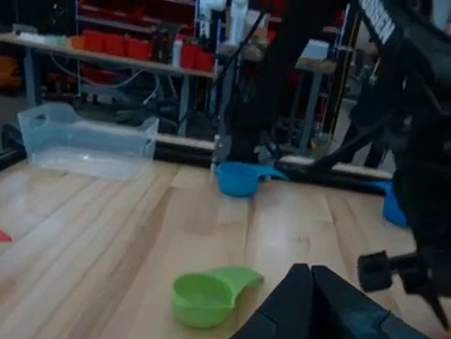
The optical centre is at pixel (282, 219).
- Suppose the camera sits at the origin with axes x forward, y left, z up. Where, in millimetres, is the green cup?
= [384, 72, -69]
